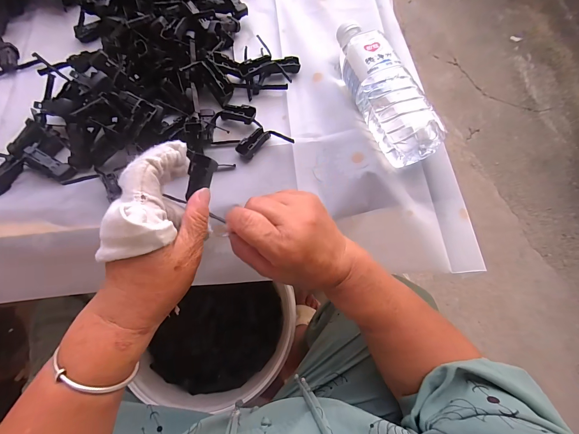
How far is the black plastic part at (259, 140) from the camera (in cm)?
34.4
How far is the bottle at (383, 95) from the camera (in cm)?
34.8
